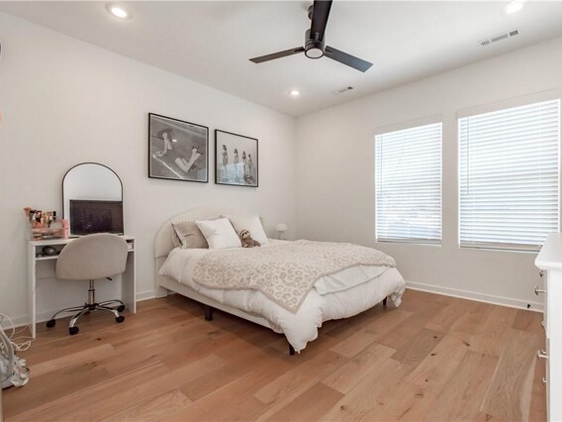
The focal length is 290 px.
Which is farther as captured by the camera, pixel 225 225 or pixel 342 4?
pixel 225 225

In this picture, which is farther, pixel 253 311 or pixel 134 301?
pixel 134 301

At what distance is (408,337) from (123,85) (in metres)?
3.83

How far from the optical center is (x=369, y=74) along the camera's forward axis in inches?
140

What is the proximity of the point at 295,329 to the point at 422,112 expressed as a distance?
3224mm

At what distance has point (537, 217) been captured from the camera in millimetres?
2836

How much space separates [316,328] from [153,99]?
3.18 m

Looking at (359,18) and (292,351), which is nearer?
(292,351)

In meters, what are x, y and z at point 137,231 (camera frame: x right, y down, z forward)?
(-1.65, 0.23, 3.38)

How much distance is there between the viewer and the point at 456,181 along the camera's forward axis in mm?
3363

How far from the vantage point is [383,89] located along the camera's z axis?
4.00 metres

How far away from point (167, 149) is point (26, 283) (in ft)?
6.26

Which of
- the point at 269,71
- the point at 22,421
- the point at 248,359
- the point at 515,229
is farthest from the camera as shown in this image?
the point at 269,71

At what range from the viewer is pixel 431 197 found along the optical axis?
3598 mm

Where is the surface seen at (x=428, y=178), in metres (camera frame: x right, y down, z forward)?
(1.92, -0.41, 3.62)

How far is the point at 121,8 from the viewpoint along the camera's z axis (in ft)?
8.14

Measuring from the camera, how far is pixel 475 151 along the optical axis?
10.6 feet

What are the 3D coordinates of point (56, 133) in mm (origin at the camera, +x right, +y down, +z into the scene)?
(-2155, -748, 2864)

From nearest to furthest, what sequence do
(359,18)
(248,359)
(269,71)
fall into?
(248,359) < (359,18) < (269,71)

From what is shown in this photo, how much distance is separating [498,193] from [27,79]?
484 cm

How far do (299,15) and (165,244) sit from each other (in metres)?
2.83

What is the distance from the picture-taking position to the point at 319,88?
4.00 metres

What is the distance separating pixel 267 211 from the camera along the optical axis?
4.79 meters
